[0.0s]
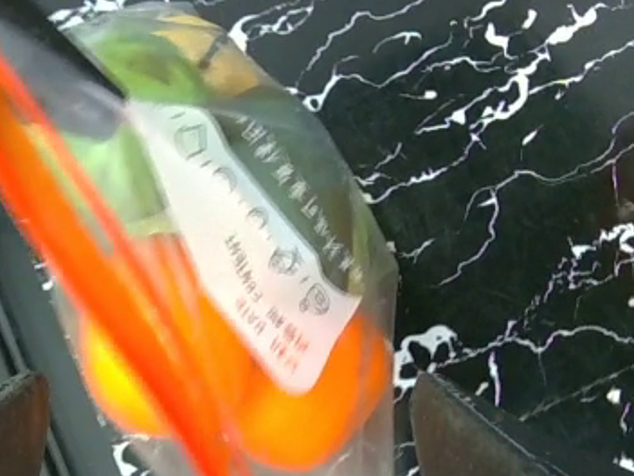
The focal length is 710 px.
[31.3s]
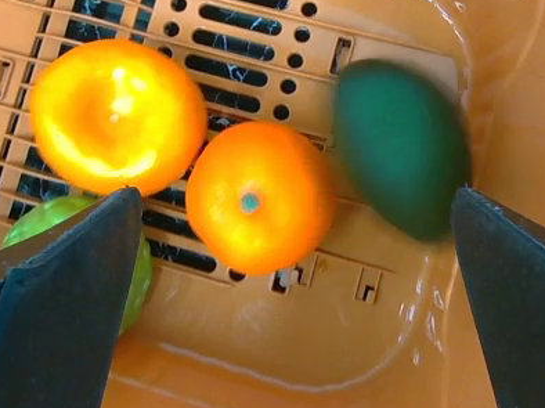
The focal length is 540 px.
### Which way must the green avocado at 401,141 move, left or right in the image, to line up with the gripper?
left

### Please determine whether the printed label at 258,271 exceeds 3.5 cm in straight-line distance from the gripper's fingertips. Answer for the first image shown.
yes

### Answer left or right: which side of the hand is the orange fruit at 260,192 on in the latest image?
left

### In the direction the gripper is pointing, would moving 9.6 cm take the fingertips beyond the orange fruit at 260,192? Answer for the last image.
yes

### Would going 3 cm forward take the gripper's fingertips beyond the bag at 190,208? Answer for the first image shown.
no

